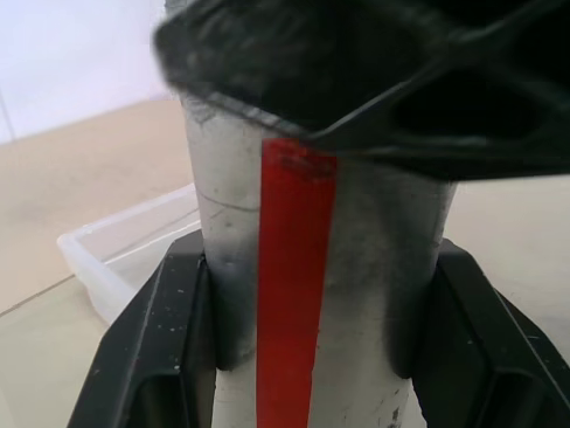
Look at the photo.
Between the spot at pixel (273, 295) and the spot at pixel (2, 111), which is at greater depth? The spot at pixel (2, 111)
Tell me the distance between the camera and the spot at pixel (394, 288). [m] Around 0.071 m
The jar at (313, 283) is how far from the spot at pixel (394, 288) in m? Around 0.013 m
